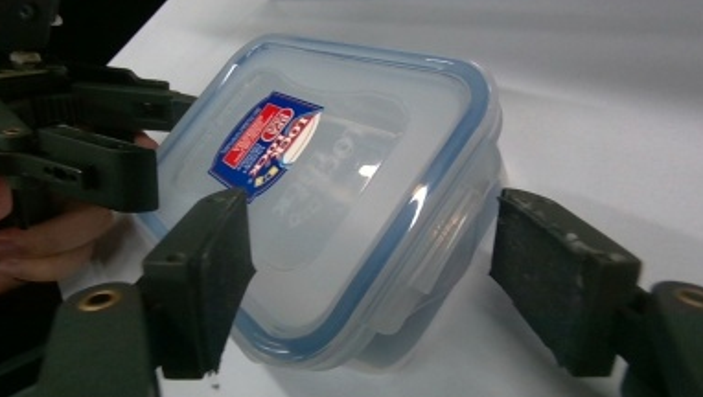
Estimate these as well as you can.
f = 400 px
- depth of the spot at pixel (492, 72)
- 164 mm
- depth of the spot at pixel (367, 32)
- 228 mm
- depth of the spot at pixel (170, 113)
- 193 mm
- depth of the spot at pixel (630, 313)
- 63 mm
- depth of the spot at pixel (679, 78)
- 124 mm
